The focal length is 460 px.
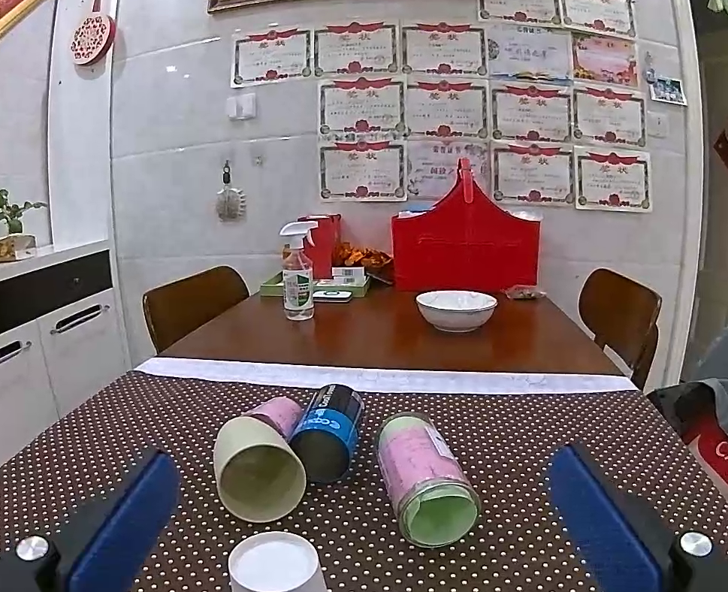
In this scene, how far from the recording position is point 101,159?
5.011 ft

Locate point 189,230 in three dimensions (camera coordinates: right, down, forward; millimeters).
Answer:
(-622, -240, 1567)

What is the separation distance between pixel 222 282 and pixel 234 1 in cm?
99.6

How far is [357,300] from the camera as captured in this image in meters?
1.185

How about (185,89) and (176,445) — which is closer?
(176,445)

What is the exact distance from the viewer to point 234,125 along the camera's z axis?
4.785 ft

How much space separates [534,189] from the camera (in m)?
1.378

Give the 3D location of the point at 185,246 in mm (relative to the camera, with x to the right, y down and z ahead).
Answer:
(-641, -182, 1583)

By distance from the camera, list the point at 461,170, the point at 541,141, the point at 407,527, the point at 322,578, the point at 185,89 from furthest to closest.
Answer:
the point at 185,89
the point at 541,141
the point at 461,170
the point at 407,527
the point at 322,578

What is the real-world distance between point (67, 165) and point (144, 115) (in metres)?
0.410

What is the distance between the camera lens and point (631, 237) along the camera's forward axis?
4.466 ft

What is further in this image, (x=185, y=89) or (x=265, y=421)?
(x=185, y=89)

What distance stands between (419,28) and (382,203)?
1.965ft

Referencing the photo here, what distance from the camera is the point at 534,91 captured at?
1.302 meters

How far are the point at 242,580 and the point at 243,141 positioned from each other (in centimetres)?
146.8

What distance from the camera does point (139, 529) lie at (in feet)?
0.277

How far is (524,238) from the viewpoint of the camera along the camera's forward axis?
122.5cm

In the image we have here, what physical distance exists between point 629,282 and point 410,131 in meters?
0.793

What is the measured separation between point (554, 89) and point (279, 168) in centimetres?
93.5

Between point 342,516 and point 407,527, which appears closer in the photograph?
point 407,527

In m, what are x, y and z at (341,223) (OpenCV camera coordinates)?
(-0.073, -0.235, 1.488)

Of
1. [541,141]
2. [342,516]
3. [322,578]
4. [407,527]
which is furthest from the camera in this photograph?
[541,141]

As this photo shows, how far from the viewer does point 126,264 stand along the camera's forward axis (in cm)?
163.6
